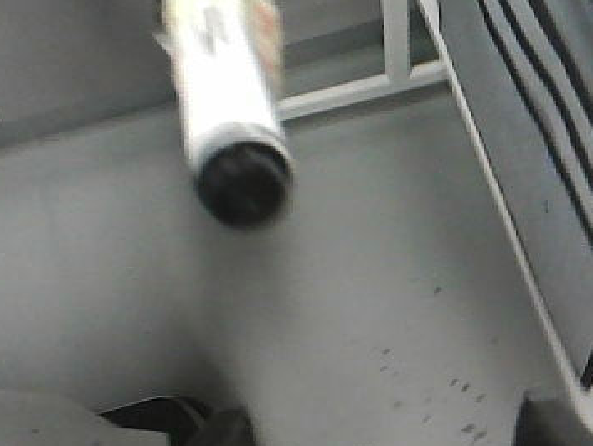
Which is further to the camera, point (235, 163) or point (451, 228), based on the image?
point (451, 228)

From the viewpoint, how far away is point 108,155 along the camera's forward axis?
4.406ft

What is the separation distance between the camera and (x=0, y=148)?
1.33 meters

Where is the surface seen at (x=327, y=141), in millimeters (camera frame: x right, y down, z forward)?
(49, -128, 1293)

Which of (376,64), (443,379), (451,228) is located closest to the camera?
(443,379)

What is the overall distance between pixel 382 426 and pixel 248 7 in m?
0.97

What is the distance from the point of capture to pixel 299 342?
1148mm

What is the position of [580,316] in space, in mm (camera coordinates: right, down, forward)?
(206, 67, 577)

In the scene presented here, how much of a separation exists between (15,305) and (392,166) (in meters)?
0.59

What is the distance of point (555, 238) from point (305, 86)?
2.460 ft

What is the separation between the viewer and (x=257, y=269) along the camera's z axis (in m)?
1.21

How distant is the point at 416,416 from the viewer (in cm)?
107.2

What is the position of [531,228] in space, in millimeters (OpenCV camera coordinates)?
(190, 5, 648)

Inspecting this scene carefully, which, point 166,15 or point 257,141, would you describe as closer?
point 257,141

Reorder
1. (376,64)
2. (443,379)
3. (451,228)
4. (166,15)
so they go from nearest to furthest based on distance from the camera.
(166,15), (443,379), (451,228), (376,64)

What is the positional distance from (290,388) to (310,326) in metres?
0.09

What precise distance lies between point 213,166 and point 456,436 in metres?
1.00

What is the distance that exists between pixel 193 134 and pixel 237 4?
3.8 cm

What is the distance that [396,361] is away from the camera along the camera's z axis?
1113 mm

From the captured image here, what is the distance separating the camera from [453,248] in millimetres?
1177

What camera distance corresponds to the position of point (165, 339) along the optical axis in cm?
118.1

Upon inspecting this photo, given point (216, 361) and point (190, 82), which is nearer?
point (190, 82)

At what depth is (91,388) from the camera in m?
1.16
